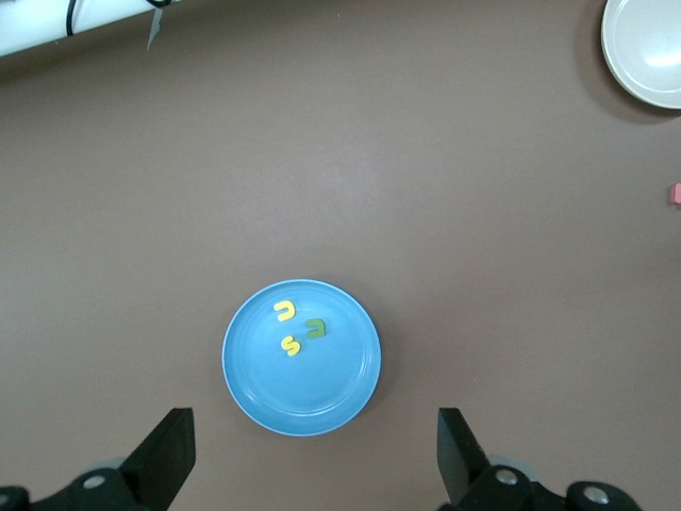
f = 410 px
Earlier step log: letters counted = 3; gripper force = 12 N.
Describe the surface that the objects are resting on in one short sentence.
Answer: The objects rest on a plain, flat, brownish-grey surface.
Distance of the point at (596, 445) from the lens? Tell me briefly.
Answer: Approximately 54.4 centimetres.
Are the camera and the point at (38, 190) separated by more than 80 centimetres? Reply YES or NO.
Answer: NO
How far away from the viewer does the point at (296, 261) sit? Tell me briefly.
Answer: About 53.2 centimetres from the camera.
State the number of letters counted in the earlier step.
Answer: 3 letters
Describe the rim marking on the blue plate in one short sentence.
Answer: A thin, lighter-looking line runs around the plate's outer edge.
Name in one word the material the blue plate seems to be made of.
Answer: Plastic
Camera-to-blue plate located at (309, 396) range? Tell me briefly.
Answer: About 52.9 centimetres from the camera.
